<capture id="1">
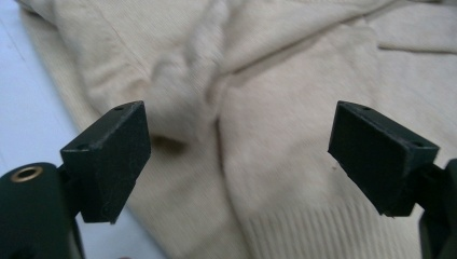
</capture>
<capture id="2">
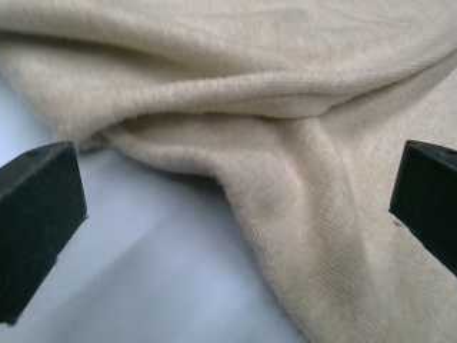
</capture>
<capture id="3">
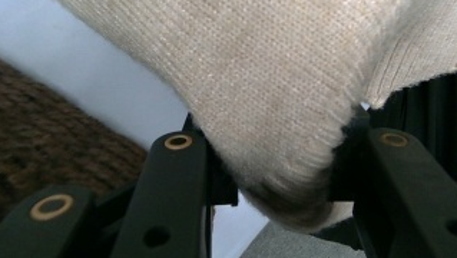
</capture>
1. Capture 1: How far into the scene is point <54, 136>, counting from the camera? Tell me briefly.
The distance between the lens and point <54, 136> is 5.2 inches.
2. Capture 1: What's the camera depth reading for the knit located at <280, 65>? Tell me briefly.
The knit located at <280, 65> sits 7.0 inches from the camera.
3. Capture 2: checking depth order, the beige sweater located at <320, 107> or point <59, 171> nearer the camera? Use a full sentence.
Of the two, the beige sweater located at <320, 107> and point <59, 171>, the one nearest the camera is point <59, 171>.
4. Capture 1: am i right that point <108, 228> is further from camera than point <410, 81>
No.
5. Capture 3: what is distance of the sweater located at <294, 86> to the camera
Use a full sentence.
In camera coordinates, the sweater located at <294, 86> has a depth of 3.0 inches.
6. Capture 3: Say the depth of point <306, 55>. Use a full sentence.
Judging by eye, point <306, 55> is 2.9 inches from the camera.
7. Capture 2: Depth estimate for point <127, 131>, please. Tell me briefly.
Point <127, 131> has a depth from the camera of 4.4 inches.
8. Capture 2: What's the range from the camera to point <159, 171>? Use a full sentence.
The estimated depth of point <159, 171> from the camera is 4.6 inches.
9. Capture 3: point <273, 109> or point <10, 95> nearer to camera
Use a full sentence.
Of point <273, 109> and point <10, 95>, nearest the camera position is point <273, 109>.
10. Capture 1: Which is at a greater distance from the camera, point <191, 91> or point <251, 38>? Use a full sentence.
Checking point <191, 91> against point <251, 38>, the farther from the camera turns out to be point <251, 38>.
